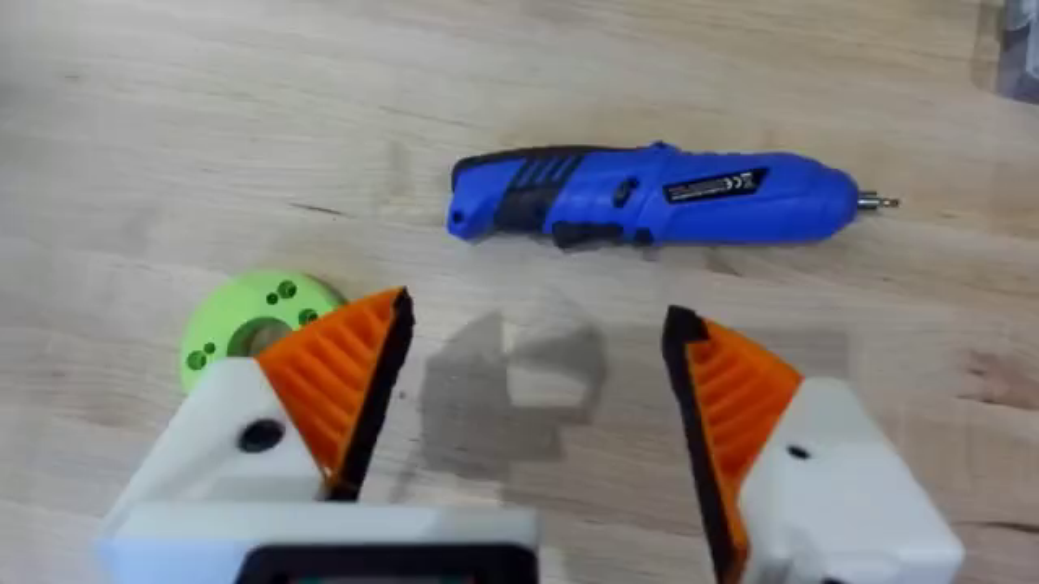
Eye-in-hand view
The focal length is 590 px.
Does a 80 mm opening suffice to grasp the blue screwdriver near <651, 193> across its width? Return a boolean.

true

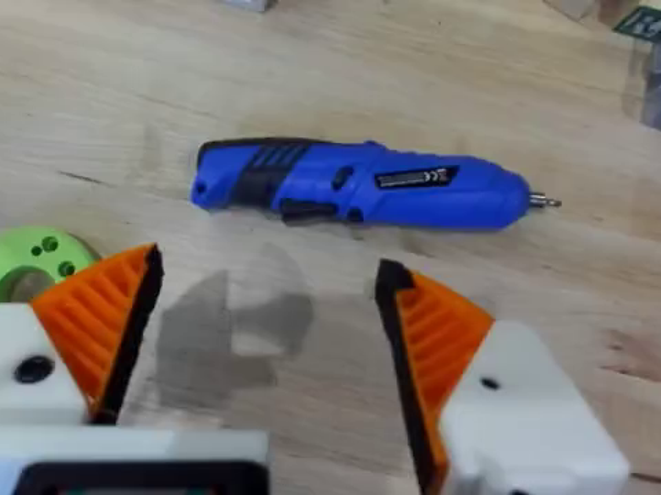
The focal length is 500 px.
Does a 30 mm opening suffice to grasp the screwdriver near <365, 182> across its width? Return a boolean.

false

